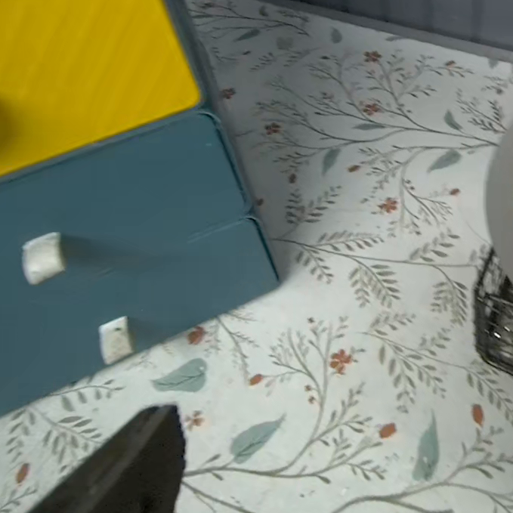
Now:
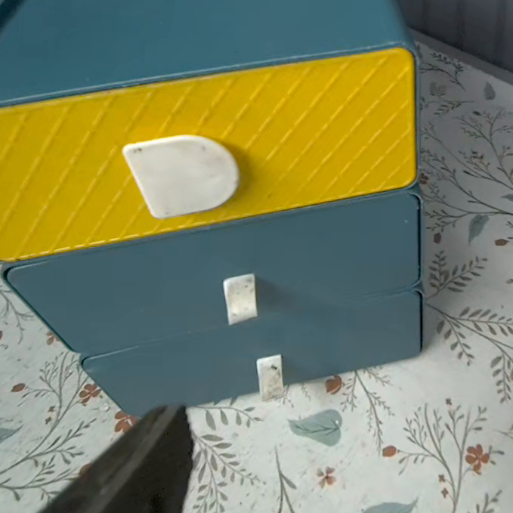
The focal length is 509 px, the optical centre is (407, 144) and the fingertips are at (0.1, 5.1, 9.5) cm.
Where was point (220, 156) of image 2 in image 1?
out of view
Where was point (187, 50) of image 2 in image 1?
out of view
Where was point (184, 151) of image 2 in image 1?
out of view
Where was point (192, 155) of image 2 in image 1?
out of view
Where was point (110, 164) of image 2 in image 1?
out of view
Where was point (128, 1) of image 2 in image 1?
out of view
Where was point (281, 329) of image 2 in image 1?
[113, 288]
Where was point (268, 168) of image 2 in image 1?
[26, 107]
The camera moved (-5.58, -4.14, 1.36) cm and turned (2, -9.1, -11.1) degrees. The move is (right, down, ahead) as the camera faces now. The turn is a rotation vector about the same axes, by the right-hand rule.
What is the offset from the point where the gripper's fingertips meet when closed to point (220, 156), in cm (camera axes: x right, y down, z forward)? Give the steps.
Match in image 1: out of view, so can't triangulate
Estimated depth ≈ 19.5 cm
Right of the camera = (x − centre x) × depth ÷ focal length = (220 − 407) × 19.5 ÷ 509 = -7.2 cm
Down from the camera = (y − centre y) × depth ÷ focal length = (156 − 144) × 19.5 ÷ 509 = 0.5 cm
From the fingertips = (right, down, depth) − fingertips = (-7.2, 0.5, 19.5) − (0.1, 5.1, 9.5) = (-7.3, -4.6, 10.0) cm
Is that point where the fingertips would close? no
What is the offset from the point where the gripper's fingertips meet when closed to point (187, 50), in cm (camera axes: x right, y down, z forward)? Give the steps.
Match in image 1: out of view, so can't triangulate
Estimated depth ≈ 19.1 cm
Right of the camera ≈ -8.2 cm
Down from the camera ≈ -3.3 cm
From the fingertips = (right, down, depth) − fingertips = (-8.2, -3.3, 19.1) − (0.1, 5.1, 9.5) = (-8.3, -8.4, 9.6) cm
Is that point where the fingertips would close? no
